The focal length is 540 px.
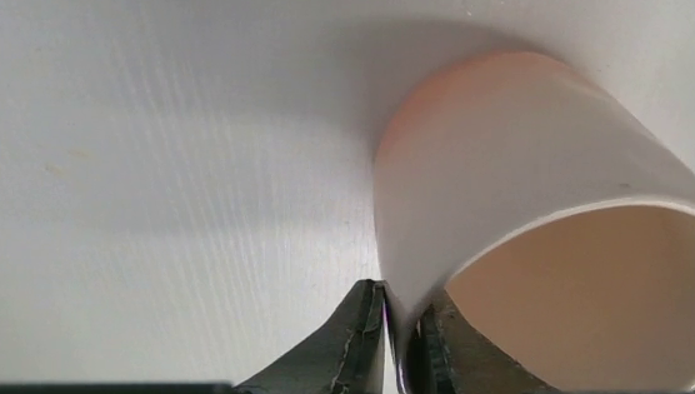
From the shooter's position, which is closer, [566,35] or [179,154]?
[566,35]

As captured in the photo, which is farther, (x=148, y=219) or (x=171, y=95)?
(x=148, y=219)

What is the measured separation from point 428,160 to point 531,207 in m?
0.040

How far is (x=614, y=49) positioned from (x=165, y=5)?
139 mm

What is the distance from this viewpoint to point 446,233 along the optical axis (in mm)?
114

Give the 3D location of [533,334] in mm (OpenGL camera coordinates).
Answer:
(58, -43, -159)

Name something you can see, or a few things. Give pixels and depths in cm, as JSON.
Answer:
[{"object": "mug", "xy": [521, 168], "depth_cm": 11.7}]

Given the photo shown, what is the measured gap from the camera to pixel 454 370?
0.261 ft

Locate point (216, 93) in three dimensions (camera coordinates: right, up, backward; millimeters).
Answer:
(-40, 32, -176)

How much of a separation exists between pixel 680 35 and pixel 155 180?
0.183 m

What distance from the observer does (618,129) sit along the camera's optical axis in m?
0.129

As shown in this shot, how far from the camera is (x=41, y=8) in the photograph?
16.1 cm

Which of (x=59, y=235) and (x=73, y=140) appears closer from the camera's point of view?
(x=73, y=140)

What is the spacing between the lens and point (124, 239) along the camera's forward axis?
20.8cm

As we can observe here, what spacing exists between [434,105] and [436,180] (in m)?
0.038

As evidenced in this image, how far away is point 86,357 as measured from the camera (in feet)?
0.803

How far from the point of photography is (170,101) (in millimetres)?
178

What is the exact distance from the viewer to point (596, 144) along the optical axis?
0.120 meters
